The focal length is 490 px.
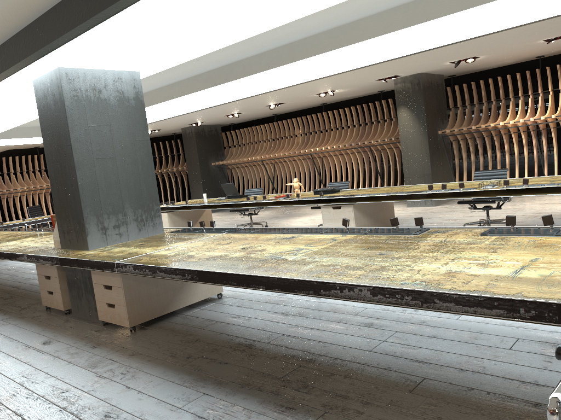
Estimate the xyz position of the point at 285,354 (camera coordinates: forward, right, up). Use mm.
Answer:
(3479, 37, -1098)

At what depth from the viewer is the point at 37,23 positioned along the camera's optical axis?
3.94 meters

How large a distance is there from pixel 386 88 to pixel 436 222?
191 inches

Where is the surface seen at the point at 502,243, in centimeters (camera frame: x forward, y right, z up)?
(282, 128, -24)

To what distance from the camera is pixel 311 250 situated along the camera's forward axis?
131 inches

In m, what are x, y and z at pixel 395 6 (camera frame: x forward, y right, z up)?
(4.90, 1.16, 1.97)

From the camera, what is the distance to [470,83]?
14606 millimetres

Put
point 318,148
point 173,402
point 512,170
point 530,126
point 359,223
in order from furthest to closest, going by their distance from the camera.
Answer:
point 512,170
point 318,148
point 530,126
point 359,223
point 173,402

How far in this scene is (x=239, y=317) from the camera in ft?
14.7

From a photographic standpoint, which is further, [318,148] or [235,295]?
[318,148]

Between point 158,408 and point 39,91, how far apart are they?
360 cm

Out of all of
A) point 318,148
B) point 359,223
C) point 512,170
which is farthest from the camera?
point 512,170

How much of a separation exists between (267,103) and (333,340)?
8800mm

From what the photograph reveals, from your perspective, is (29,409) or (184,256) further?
(184,256)

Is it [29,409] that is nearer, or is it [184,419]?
[184,419]

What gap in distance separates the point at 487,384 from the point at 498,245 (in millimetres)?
774

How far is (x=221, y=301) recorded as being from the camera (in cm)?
509

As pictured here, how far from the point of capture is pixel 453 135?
11.0 m

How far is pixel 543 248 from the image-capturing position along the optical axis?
101 inches

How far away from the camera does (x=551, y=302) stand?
1.76 m

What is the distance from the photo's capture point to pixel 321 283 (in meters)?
2.47

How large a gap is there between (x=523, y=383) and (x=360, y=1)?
353cm

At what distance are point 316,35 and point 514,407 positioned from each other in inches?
173
